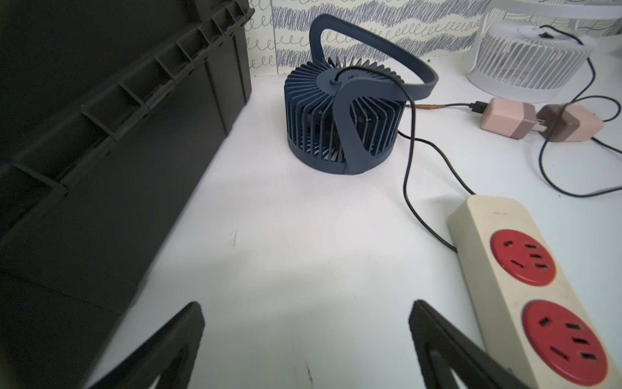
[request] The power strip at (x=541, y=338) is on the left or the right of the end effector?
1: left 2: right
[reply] 2
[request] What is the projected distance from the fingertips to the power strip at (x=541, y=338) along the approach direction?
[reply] 0.7cm
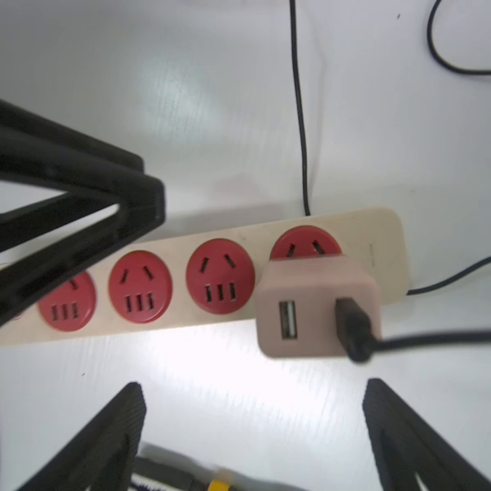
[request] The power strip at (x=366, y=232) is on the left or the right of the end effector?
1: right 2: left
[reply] 1
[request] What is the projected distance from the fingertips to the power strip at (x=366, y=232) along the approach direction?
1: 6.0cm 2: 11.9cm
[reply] 1
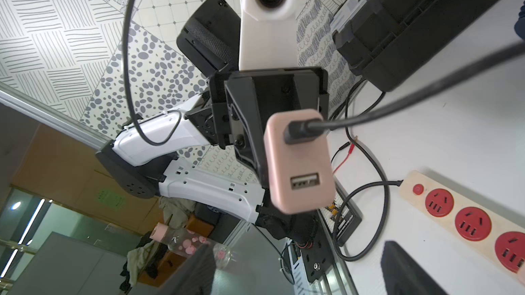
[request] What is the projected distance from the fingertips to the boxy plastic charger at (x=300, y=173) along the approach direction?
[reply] 1.5cm
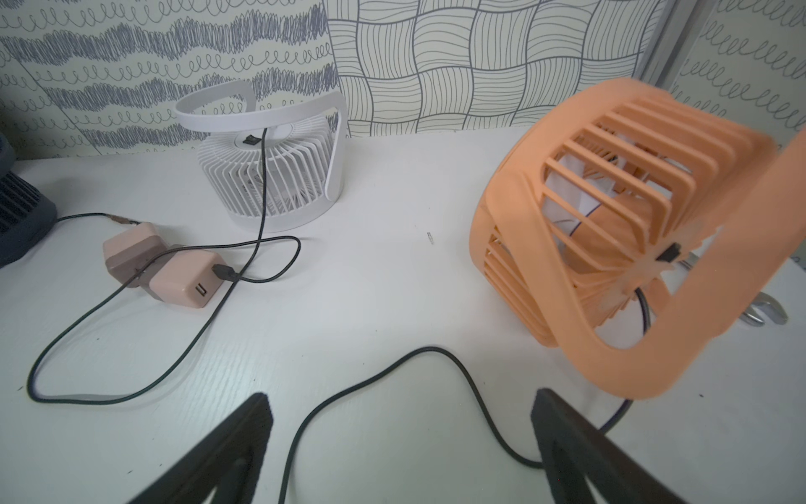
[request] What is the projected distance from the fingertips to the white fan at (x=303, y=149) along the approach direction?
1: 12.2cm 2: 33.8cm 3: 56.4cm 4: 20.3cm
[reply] 4
